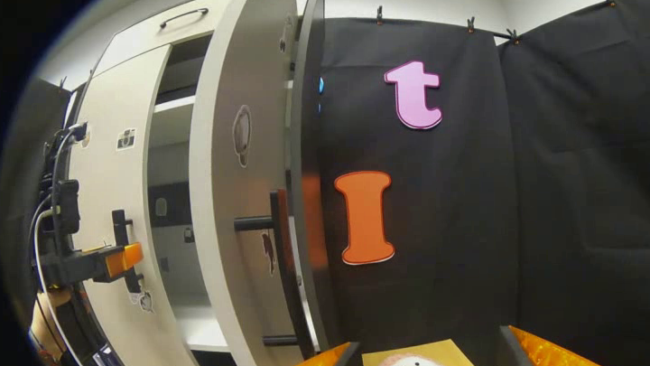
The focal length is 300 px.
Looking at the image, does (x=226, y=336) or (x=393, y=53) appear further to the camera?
(x=393, y=53)

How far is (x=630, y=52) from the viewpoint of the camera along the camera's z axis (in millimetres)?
395

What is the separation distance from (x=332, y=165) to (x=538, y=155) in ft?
2.152

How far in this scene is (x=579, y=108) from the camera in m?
0.598

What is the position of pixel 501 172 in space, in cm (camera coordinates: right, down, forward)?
(57.3, -5.5, 82.4)

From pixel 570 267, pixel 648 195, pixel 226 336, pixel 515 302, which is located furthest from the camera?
pixel 515 302

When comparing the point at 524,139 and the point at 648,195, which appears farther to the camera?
the point at 524,139

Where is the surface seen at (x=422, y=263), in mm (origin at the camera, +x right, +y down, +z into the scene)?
(285, 272, 791)

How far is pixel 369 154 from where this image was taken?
82.2 cm

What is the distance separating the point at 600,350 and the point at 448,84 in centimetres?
112.5

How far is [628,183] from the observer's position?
1.456ft

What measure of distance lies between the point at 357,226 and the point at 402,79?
532 millimetres

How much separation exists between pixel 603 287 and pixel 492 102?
0.791m

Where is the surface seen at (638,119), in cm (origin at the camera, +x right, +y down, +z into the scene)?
(78.6, -24.8, 40.9)

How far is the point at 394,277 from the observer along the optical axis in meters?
0.789

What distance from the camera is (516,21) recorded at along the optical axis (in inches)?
34.71

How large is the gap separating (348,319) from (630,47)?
129.7cm

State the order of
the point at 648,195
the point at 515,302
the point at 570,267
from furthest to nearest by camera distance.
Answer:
1. the point at 515,302
2. the point at 570,267
3. the point at 648,195

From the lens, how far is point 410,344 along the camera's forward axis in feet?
2.506

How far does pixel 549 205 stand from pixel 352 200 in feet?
2.024

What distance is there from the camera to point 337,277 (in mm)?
793

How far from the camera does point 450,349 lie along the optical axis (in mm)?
681

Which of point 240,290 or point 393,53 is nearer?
point 240,290
